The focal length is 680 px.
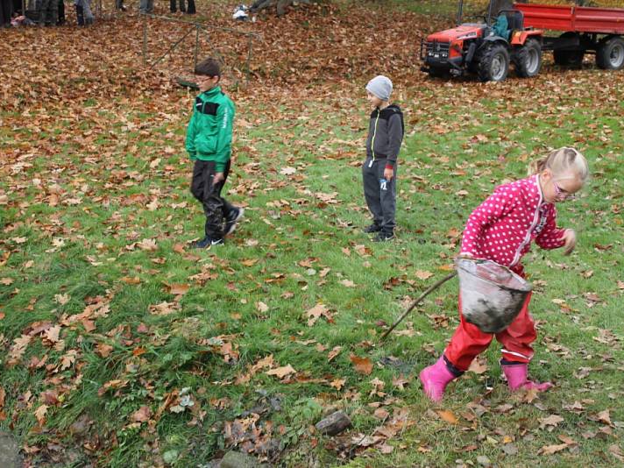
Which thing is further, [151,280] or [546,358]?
[151,280]

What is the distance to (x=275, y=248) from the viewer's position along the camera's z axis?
23.6 ft

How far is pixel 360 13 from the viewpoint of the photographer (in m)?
22.9

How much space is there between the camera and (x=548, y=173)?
399 cm

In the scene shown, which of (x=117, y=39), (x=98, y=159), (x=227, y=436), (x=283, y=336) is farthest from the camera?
(x=117, y=39)

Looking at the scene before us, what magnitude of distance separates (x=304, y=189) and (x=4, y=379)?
449 cm

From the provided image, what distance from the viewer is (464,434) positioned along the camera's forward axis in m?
4.31

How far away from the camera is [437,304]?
610 centimetres

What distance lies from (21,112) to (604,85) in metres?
12.0

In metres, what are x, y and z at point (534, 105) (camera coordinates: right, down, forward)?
(4.28, -2.47, 13.14)

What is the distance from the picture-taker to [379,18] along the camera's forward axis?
74.6 ft

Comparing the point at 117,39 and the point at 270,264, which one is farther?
the point at 117,39

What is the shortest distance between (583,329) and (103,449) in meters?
3.89

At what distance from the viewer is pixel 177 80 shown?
47.7 feet

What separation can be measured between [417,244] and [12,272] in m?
4.18

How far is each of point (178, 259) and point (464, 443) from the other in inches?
144

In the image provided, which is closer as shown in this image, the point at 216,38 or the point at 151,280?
the point at 151,280

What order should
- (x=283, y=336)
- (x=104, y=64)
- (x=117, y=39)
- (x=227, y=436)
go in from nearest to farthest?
(x=227, y=436)
(x=283, y=336)
(x=104, y=64)
(x=117, y=39)

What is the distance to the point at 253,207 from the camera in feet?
27.0

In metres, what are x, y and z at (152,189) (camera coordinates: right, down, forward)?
(-2.06, -0.57, 8.83)

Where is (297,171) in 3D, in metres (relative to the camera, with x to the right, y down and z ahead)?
(-0.21, -0.89, 9.73)

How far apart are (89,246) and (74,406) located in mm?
2367

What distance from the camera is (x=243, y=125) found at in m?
12.0
